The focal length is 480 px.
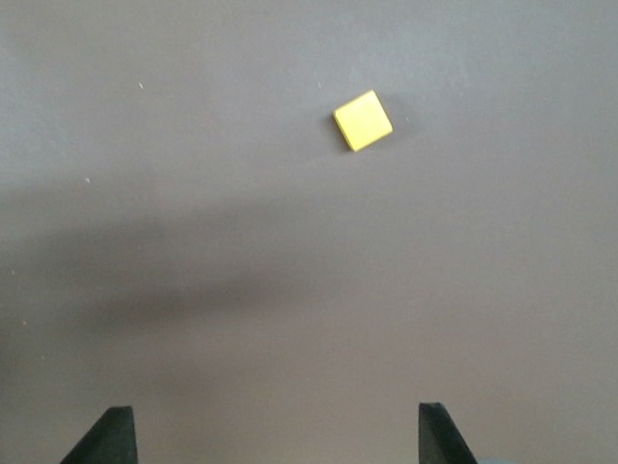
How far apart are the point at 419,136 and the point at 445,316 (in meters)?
0.24

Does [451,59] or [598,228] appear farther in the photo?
[598,228]

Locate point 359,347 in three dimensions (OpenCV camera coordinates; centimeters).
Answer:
(6.8, 15.5, 64.1)

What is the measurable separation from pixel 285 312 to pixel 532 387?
1.159ft

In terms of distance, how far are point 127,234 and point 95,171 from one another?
88 millimetres

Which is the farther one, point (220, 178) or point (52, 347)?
point (52, 347)

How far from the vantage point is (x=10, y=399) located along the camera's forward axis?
660 mm

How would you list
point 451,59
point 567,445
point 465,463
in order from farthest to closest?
point 567,445
point 451,59
point 465,463

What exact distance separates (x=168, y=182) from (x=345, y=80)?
0.819 feet

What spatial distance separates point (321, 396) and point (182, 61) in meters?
0.47

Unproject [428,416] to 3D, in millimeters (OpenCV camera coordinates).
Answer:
(37, 58, 149)

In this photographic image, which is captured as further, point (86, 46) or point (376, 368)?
point (376, 368)

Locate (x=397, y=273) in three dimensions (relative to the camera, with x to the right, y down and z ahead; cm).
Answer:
(11.3, 5.3, 62.0)

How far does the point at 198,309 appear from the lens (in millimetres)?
632

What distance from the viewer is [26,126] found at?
58.8cm

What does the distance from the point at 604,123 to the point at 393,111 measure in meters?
0.26

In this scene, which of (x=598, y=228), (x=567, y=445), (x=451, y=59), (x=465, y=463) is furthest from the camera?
(x=567, y=445)

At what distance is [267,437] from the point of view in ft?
2.19

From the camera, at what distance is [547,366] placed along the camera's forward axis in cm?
64.4

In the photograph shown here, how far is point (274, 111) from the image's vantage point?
0.58 metres

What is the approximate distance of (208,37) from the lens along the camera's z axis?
56.7 centimetres

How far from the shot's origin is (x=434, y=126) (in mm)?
584

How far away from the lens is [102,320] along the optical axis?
2.088 feet
